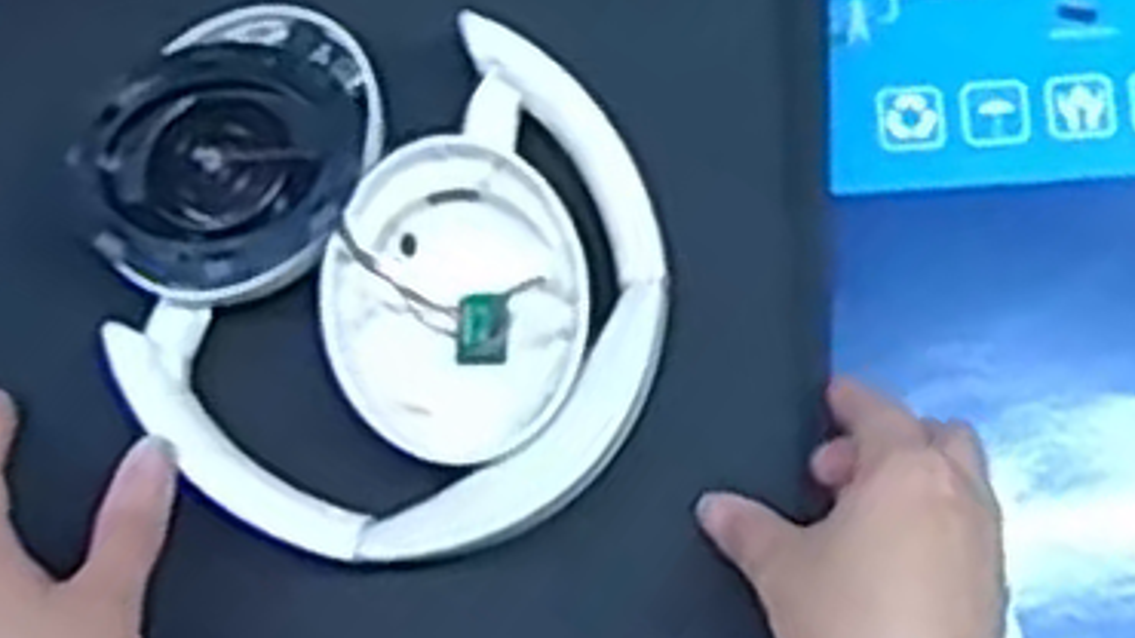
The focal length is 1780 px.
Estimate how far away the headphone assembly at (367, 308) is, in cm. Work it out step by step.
Endpoints: (204, 499), (621, 135)
Real size ≈ 16.5 cm
Size in pixels = √((621 − 204)² + (499 − 135)²) = 554 px
Depth = focal length × real size / size in pixels = 1780 × 16.5 / 554 = 53.0 cm
